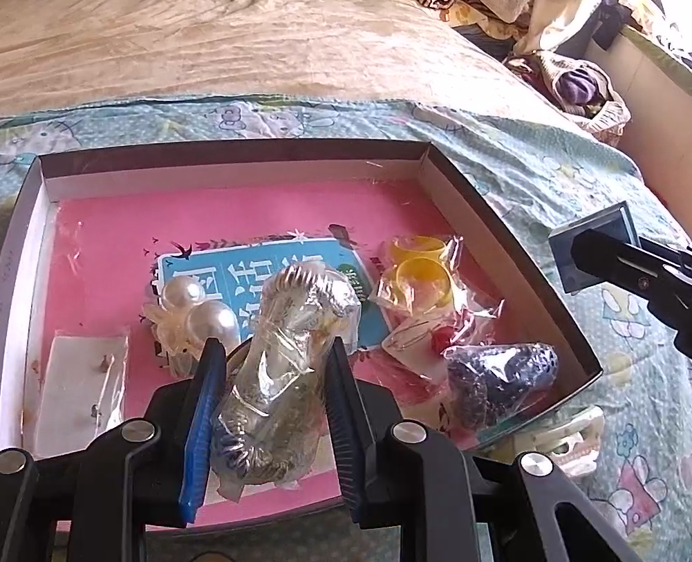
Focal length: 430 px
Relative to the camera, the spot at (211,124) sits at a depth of 0.34 m.
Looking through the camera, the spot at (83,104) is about 0.31 m away.
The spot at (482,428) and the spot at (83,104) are 0.40 m apart.
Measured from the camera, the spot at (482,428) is 0.19 m away.
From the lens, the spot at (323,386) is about 0.11 m away.
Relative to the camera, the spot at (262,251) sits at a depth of 0.25 m.
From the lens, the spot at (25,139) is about 0.27 m away.
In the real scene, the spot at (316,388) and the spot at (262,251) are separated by 0.15 m, point to point.
